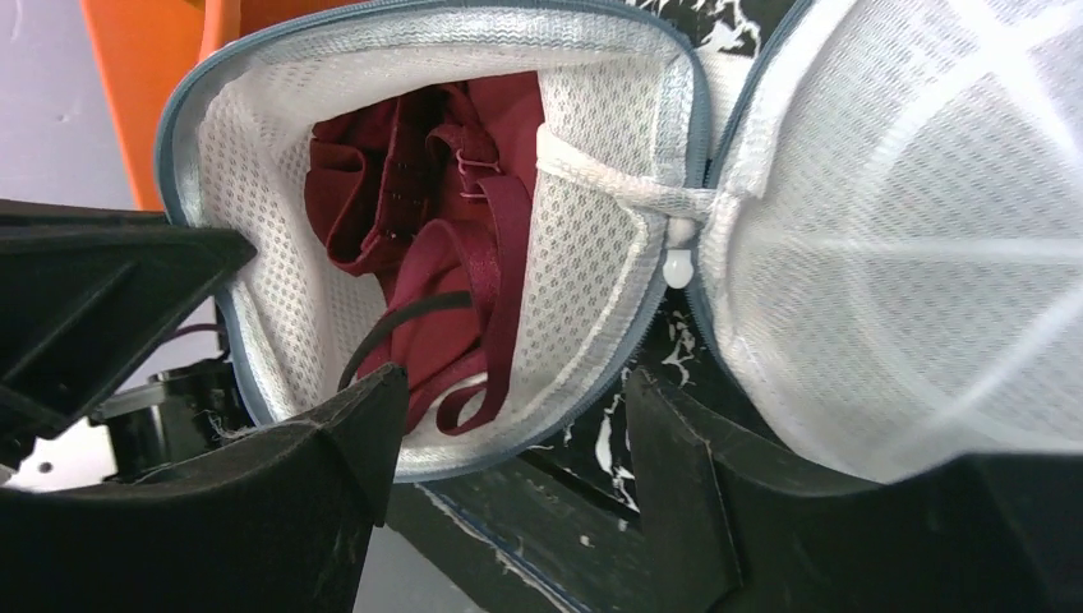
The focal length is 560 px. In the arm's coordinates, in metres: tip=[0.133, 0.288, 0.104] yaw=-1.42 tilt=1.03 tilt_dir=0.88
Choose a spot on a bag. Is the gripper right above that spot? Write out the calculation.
Bag: at (847, 198)
Where the gripper would land: (539, 370)
Gap right in the picture: about 0.058 m
Gap up in the picture: about 0.048 m
Picture right, in the arm's axes = (cos(yaw), sin(yaw)) = (cos(-1.42), sin(-1.42)) = (0.150, -0.989)
Picture up, in the arm's axes = (-sin(yaw), cos(yaw)) = (0.989, 0.150)
Move = gap right * picture right + gap up * picture up = 0.058 * (0.150, -0.989) + 0.048 * (0.989, 0.150) = (0.056, -0.050) m
New position = tip + move = (0.133, 0.288) + (0.056, -0.050) = (0.189, 0.238) m
Distance to move = sqrt(0.056^2 + (-0.050)^2) = 0.075 m
Lined up (within 0.02 m)? 0.075 >= 0.02, so no
